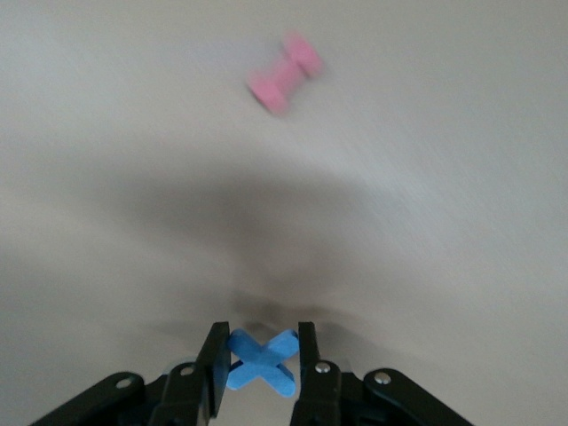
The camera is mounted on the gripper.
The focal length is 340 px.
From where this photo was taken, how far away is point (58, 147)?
16.7 centimetres
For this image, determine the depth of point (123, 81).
16.3 centimetres
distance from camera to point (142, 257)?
16.9 centimetres
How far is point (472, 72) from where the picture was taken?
15.4 centimetres
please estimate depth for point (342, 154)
16.0 centimetres
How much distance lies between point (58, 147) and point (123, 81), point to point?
4.6 centimetres
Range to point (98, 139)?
16.6 centimetres
